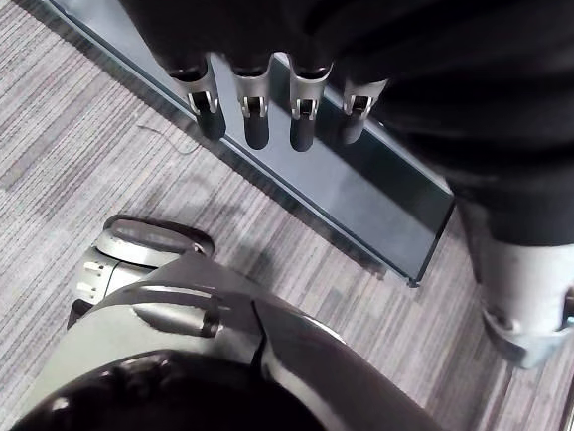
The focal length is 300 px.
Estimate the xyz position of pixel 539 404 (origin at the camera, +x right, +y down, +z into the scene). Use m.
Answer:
(0.701, 0.524, 0.824)

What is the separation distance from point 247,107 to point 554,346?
0.530 ft

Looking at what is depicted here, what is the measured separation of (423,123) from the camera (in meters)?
0.08

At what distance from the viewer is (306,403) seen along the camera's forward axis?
0.361 ft

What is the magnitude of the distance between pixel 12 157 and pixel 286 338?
0.61 metres

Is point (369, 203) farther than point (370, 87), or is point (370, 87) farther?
point (369, 203)

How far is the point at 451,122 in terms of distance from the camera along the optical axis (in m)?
0.07

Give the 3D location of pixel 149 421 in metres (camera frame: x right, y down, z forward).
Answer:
(-0.047, 0.071, 0.105)

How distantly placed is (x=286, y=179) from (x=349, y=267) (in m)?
0.29

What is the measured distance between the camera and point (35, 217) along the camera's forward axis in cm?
51.2

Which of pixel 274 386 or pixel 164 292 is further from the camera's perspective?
pixel 164 292

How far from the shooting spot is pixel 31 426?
100 mm

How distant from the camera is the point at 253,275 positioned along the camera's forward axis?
611mm

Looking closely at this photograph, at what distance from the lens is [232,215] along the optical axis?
0.61m

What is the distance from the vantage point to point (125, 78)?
22.70 inches

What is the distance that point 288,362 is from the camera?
124 mm

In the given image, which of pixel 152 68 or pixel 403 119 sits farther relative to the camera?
pixel 152 68

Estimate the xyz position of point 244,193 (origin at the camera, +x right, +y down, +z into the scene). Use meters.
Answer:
(-0.086, -0.046, 0.623)

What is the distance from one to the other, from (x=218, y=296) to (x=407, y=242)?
46.7 cm

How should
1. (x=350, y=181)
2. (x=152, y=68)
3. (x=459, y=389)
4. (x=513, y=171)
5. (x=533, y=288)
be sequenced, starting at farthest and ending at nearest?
(x=459, y=389) > (x=350, y=181) > (x=152, y=68) > (x=533, y=288) > (x=513, y=171)

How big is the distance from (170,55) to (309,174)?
1.396 feet

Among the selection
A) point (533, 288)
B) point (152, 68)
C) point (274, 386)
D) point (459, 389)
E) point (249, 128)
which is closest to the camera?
point (533, 288)

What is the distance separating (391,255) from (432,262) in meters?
0.28
